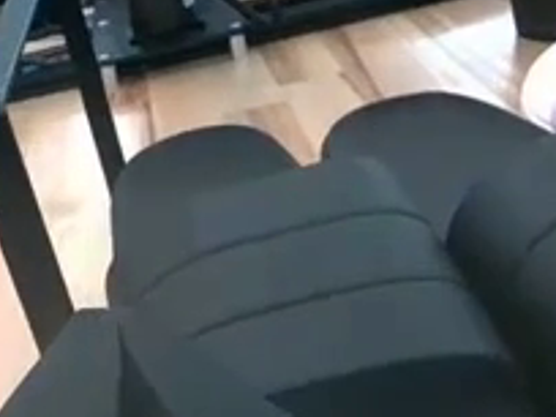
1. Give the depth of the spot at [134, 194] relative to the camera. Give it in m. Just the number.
0.364
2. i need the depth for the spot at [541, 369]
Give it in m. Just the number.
0.239
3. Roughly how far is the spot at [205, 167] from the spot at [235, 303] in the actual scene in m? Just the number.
0.145
